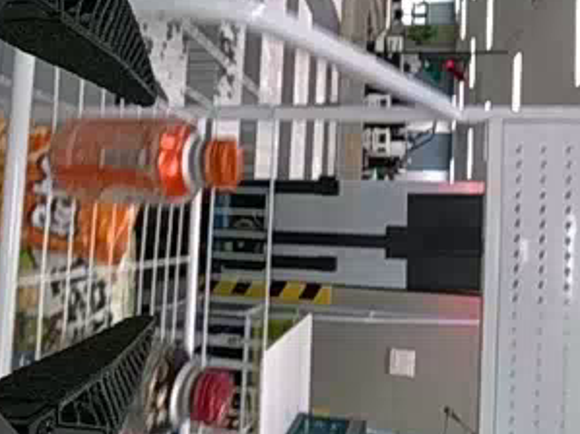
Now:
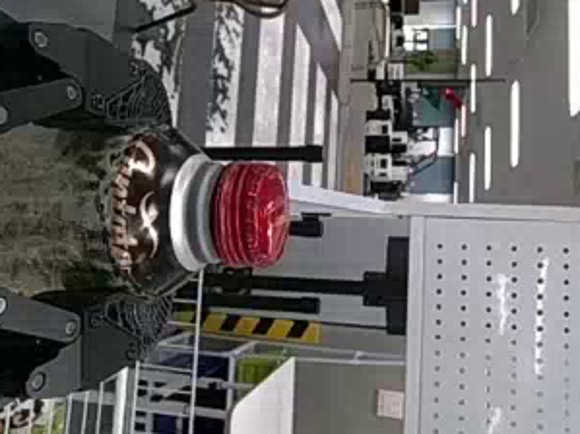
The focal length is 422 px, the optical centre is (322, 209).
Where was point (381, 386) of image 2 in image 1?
[394, 345]
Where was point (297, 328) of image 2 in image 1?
[310, 290]
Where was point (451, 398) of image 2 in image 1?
[530, 296]
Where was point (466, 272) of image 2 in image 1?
[545, 173]
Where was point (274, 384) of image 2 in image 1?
[294, 338]
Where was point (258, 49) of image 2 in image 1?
hidden
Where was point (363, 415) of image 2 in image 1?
[377, 372]
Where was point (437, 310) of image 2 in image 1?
[515, 215]
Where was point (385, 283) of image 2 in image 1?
[407, 237]
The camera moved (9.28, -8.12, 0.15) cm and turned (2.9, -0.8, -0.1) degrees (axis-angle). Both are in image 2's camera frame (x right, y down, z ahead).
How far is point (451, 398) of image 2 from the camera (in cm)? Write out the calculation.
Match in image 1: (530, 296)
Lens distortion: small
Without the rotation = (530, 296) rotated by (-2.9, 0.8, 0.1) degrees = (540, 320)
Parallax in x = 540 − 451 = 89 px
Pixels from centre = 540 − 322 = 218 px
Depth = (focal length × move right − pixels from centre × move ahead) ÷ parallax = (422 × 9.28 − 218 × 0.15) ÷ 89 = (3916.16 − 32.7) ÷ 89 = 3883.46 ÷ 89 = 43.6 cm
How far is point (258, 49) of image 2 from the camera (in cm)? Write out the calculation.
Match in image 1: hidden, so can't triangulate
Estimated depth ≈ 341.3 cm
